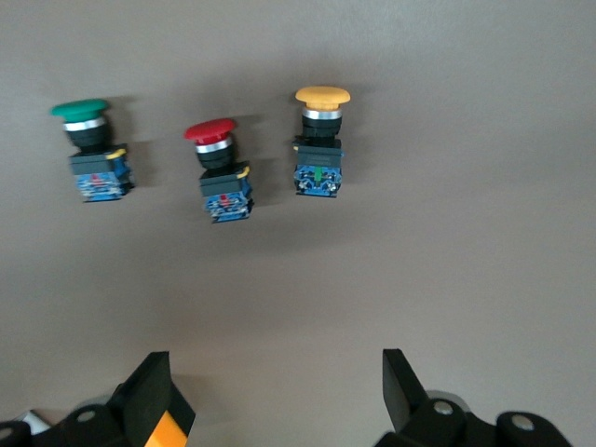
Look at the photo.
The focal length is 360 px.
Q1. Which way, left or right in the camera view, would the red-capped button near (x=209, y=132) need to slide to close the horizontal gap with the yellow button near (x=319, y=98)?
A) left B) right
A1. B

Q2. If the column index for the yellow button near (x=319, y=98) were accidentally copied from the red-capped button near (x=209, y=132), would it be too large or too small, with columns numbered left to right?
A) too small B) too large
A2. A

